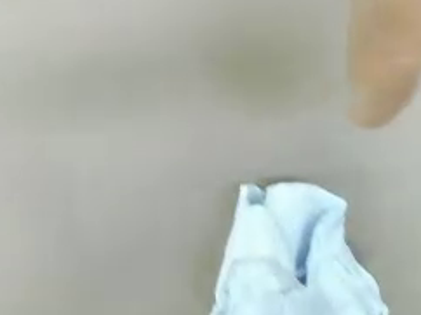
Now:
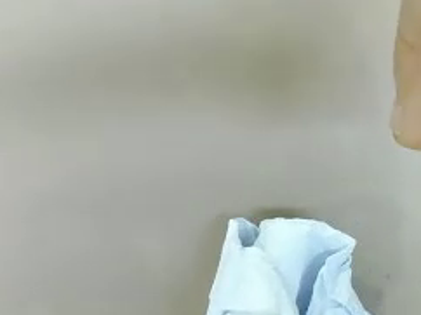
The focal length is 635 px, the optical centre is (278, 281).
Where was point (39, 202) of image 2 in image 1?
[79, 176]
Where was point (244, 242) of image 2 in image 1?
[251, 202]
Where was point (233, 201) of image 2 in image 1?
[243, 172]
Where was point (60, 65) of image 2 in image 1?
[96, 61]
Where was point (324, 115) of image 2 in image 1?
[318, 99]
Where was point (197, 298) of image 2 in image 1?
[213, 254]
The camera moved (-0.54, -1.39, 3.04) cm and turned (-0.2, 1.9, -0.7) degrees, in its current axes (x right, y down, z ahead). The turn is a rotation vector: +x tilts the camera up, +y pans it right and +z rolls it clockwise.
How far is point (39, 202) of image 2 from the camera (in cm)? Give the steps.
Match in image 1: (79, 176)
Lens distortion: too large to triangulate
Depth by eye ≈ 16.0 cm
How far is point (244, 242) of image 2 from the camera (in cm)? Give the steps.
Match in image 1: (251, 202)
Lens distortion: small
Without the rotation = (251, 202) rotated by (0.2, -1.9, 0.7) degrees = (231, 199)
Shift in y = 199 − 242 = -43 px
Pixels from centre = 199 − 281 = -82 px
Depth = (focal length × move down − pixels from centre × move ahead) / shift = (635 × (-1.39) − (-82) × 3.04) / (-43) = (-882.65 − (-249.28)) / (-43) = -633.37 / (-43) = 14.7 cm
